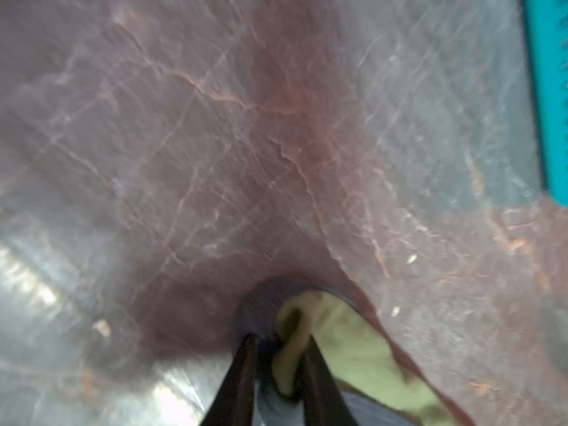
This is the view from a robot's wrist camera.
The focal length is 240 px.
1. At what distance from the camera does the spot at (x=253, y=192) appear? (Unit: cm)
9.1 cm
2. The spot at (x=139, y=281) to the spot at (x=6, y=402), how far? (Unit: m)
0.047 m
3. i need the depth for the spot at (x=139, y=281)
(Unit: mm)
79 mm
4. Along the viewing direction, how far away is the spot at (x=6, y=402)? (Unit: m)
0.069 m
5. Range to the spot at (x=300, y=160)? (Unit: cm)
9.7 cm
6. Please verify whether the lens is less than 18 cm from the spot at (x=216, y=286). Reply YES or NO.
YES
